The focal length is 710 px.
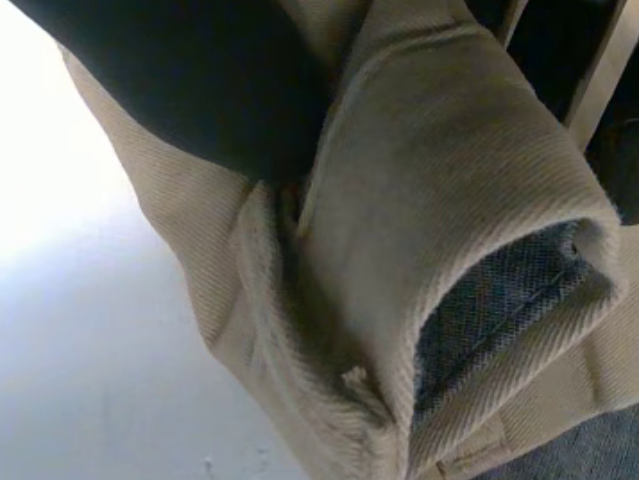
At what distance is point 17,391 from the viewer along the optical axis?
152 mm

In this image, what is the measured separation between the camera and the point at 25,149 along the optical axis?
16.2cm

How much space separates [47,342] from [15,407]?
0.014 meters

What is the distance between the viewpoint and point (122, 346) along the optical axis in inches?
6.07

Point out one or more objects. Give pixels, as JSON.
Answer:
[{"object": "waistband", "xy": [468, 246]}]

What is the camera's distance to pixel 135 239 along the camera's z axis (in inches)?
6.25

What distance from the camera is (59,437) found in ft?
0.493

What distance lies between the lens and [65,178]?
161 mm

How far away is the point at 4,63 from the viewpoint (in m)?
0.165

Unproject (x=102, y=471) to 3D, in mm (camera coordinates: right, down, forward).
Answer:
(-43, 46, 149)

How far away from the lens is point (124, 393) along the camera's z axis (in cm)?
15.2

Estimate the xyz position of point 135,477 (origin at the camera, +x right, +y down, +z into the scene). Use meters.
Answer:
(-0.036, 0.048, 0.149)
